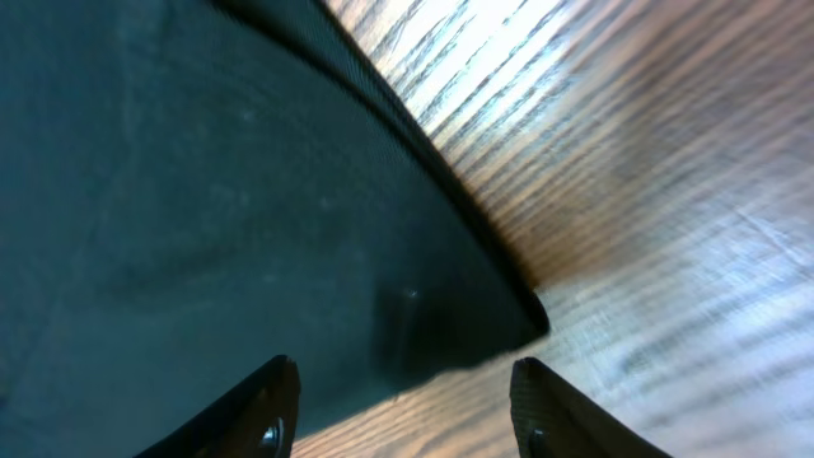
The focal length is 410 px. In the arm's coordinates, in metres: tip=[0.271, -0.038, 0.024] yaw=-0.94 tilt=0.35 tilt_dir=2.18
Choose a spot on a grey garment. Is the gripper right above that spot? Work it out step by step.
Grey garment: pixel (235, 229)
Spot straight below the gripper: (441, 302)
Offset right in the image ≈ -0.074 m
Offset up in the image ≈ 0.012 m
Image right, in the arm's axes = (cos(yaw), sin(yaw)) = (cos(-0.94), sin(-0.94)) = (0.590, -0.808)
Image up, in the arm's axes = (-sin(yaw), cos(yaw)) = (0.808, 0.590)
Move = offset right · image right + offset up · image up = -0.074 · (0.590, -0.808) + 0.012 · (0.808, 0.590) = (-0.034, 0.067) m
New position = tip + move = (0.271, -0.038) + (-0.034, 0.067) = (0.237, 0.029) m
Length of the move = √((-0.034)² + 0.067²) = 0.075 m
Lined up (within 0.02 m)? 0.075 ≥ 0.02, so no
